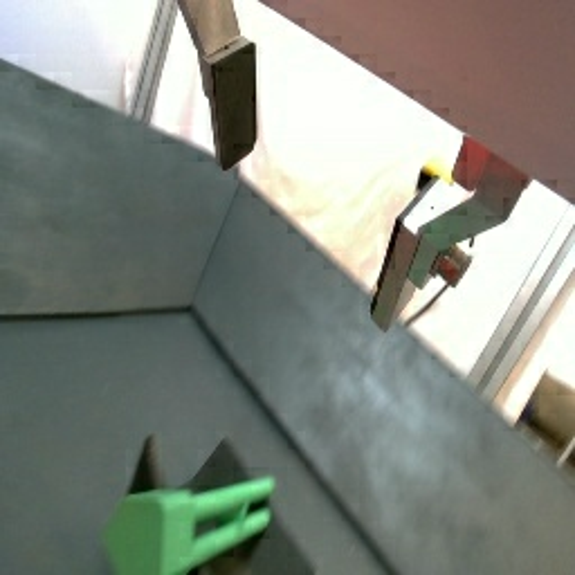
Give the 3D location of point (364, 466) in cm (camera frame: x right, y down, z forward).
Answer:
(10.1, 15.9, 42.0)

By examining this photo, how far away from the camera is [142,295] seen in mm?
477

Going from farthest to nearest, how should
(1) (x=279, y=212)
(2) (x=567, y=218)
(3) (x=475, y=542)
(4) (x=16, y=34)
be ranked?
(4) (x=16, y=34)
(1) (x=279, y=212)
(2) (x=567, y=218)
(3) (x=475, y=542)

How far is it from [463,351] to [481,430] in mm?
132

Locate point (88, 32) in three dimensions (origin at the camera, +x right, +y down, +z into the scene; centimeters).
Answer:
(-47.0, -47.3, 85.2)

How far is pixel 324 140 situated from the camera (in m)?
0.651

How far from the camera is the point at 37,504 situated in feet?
0.832

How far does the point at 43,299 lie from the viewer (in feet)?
1.237

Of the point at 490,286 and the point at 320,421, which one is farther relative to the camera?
the point at 490,286

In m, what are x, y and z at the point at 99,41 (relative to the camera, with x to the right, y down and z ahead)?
(-0.455, -0.470, 0.877)

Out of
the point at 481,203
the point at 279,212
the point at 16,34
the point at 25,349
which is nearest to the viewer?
the point at 481,203

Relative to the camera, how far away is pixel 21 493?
0.254 m

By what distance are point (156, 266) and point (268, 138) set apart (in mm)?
331

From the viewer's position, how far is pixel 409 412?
17.49 inches

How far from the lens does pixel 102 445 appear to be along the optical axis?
31.2 cm

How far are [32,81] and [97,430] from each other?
30.0cm

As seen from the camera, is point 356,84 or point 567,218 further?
point 356,84

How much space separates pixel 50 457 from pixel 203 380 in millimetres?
189

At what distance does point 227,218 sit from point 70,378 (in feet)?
1.086

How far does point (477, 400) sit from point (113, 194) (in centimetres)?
50.9

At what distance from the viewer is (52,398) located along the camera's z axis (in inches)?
12.62

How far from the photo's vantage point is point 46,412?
1.008ft

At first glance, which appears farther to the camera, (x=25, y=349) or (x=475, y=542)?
(x=475, y=542)
